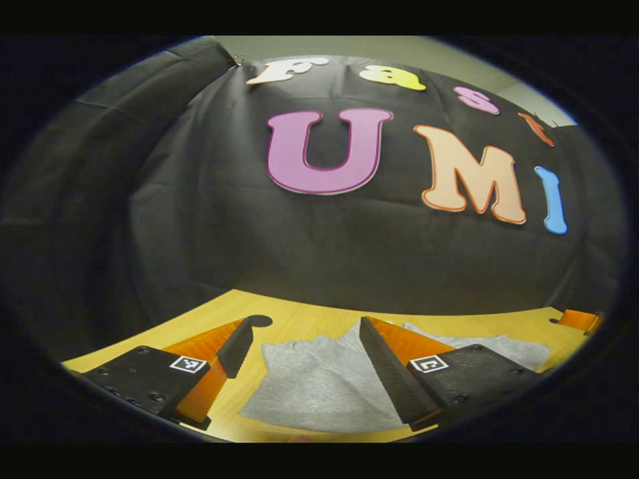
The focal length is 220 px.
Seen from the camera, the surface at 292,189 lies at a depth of 48 centimeters.
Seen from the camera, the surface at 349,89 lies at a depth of 44 centimeters.
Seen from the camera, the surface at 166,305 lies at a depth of 52 centimeters.
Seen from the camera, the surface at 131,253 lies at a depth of 48 centimeters.
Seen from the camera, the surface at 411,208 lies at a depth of 46 centimeters.
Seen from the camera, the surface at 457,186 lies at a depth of 43 centimeters.
